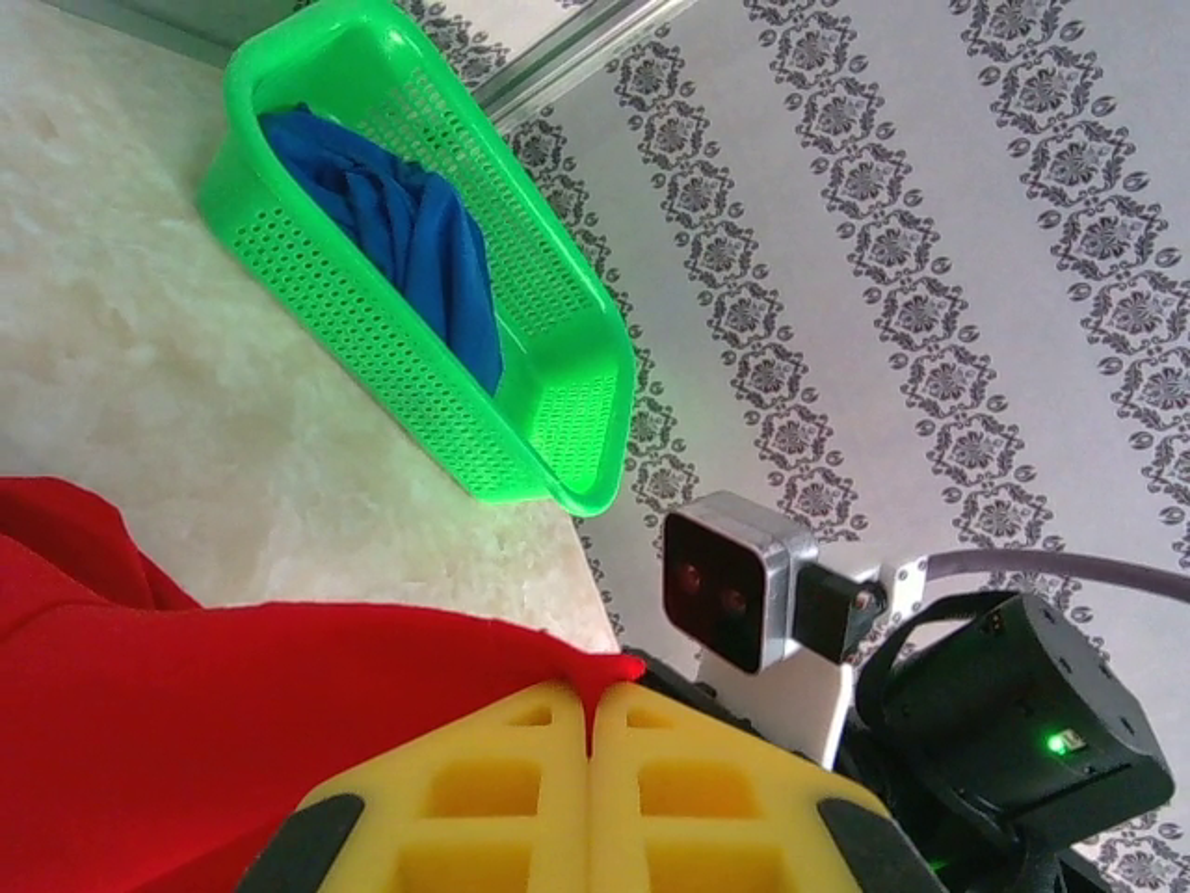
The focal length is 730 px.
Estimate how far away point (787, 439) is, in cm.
66.0
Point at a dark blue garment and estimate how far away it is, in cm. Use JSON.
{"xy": [406, 218], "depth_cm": 49.9}
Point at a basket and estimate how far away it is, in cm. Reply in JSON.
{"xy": [354, 60], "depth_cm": 53.6}
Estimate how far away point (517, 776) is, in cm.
7.2
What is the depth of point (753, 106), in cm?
63.5
